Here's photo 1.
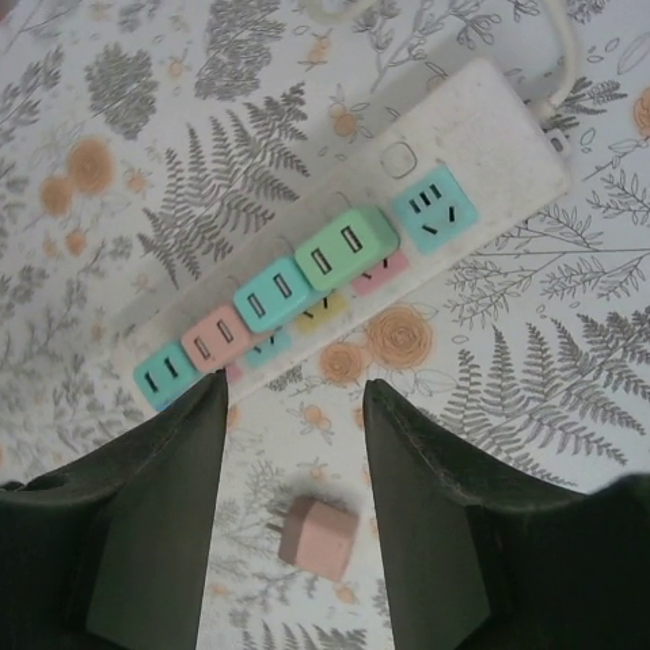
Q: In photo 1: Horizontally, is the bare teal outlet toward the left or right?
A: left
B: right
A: B
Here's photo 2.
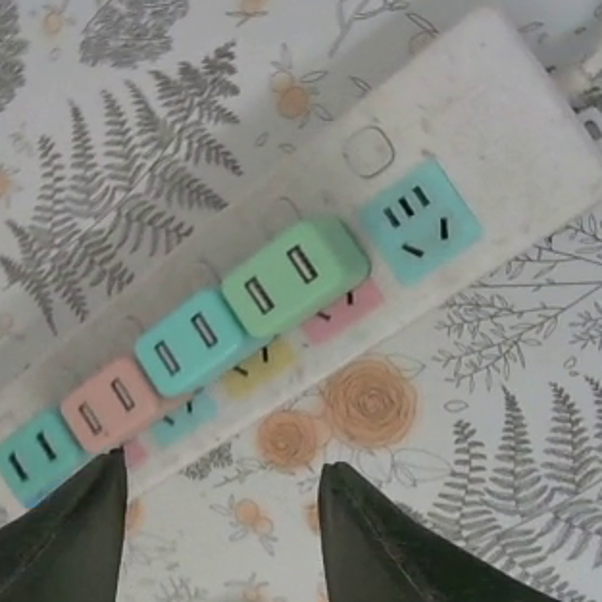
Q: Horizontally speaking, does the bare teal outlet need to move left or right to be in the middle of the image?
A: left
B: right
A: A
